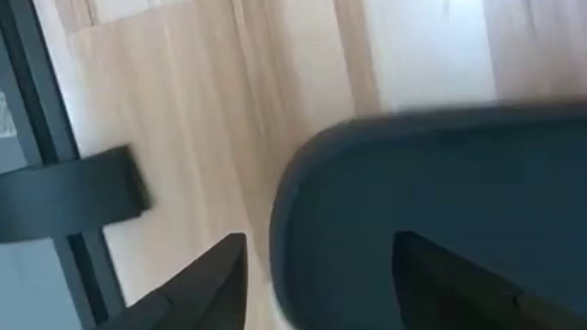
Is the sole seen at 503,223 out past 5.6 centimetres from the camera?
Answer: yes
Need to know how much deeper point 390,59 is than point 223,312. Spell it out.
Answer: seven centimetres
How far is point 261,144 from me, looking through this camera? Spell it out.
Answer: fifteen centimetres
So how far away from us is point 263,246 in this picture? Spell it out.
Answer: sixteen centimetres
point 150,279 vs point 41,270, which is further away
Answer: point 41,270
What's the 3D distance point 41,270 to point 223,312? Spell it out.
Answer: one hundred twenty-four centimetres
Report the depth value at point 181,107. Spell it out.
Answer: fifteen centimetres
